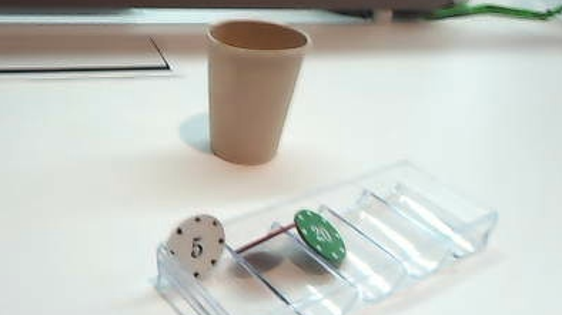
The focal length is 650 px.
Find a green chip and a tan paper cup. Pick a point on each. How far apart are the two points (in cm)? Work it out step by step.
Green chip: pixel (321, 235), depth ≈ 37.9 cm
Tan paper cup: pixel (254, 90), depth ≈ 44.2 cm
Difference in the image plane ≈ 9.7 cm
Depth difference = 44.2 − 37.9 = 6.3 cm
Straight-line distance = √(difference in the image plane² + depth difference²) = √(9.7² + 6.3²) = 11.6 cm
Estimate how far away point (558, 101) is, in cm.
65.8
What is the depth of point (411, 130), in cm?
56.0
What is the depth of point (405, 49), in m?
0.760
